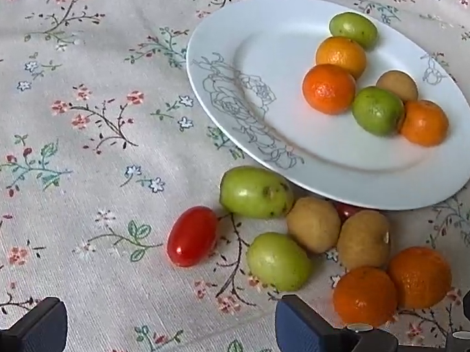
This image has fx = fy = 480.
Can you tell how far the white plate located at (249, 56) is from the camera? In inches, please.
12.5 in
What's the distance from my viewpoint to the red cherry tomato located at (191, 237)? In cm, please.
22.2 cm
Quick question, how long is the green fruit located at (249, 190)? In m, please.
0.037 m
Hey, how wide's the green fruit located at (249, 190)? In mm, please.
25 mm
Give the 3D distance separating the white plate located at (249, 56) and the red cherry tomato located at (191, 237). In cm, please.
15.3 cm
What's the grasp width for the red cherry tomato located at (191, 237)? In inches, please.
0.8 in
